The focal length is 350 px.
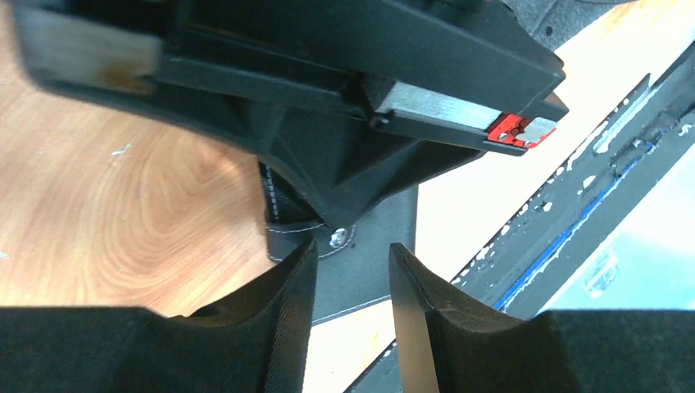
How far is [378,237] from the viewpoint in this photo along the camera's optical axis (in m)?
0.175

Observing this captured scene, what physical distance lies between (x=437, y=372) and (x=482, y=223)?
189 mm

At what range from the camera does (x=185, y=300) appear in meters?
0.163

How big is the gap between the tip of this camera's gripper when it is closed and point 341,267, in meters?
0.027

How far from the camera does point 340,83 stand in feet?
0.218

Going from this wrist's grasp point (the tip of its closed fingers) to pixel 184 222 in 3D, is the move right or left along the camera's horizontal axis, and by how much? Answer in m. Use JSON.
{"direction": "left", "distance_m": 0.071}

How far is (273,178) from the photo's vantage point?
0.136 metres

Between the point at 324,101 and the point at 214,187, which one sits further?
the point at 214,187

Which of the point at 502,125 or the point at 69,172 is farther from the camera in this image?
the point at 69,172

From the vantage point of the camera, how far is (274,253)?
0.500ft

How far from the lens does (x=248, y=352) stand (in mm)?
56

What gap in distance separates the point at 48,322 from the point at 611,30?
288 mm

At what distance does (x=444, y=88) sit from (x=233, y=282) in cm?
14.6

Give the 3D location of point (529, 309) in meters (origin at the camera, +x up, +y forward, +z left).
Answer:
(-0.095, 0.302, -0.152)

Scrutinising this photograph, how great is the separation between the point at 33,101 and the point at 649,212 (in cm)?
44.9

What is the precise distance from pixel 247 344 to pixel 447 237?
187 millimetres

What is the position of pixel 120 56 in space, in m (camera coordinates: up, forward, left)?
(0.020, 0.050, 0.033)

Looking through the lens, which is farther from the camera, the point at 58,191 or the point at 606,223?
the point at 606,223

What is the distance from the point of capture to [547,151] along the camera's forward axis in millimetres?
236

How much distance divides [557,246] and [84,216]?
0.311m

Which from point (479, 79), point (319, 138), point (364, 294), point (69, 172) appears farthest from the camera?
point (364, 294)

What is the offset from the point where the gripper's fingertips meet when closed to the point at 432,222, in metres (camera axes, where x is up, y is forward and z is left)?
(0.005, 0.065, -0.048)

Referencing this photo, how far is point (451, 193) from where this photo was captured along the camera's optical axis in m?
0.212

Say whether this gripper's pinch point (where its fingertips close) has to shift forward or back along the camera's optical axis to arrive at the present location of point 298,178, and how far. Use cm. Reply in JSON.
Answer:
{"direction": "back", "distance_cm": 4.0}

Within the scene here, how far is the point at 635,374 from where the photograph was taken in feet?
0.100

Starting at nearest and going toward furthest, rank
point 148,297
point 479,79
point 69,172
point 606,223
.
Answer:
point 479,79
point 69,172
point 148,297
point 606,223

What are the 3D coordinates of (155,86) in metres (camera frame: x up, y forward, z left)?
(0.020, 0.061, 0.034)
